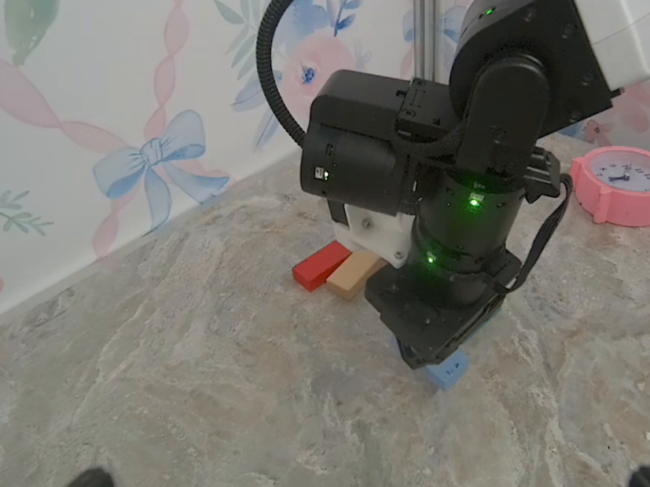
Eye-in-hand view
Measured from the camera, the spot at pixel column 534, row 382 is 44 centimeters away.
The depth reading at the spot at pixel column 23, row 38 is 52 centimeters.
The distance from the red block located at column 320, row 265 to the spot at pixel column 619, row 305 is 30 centimeters.
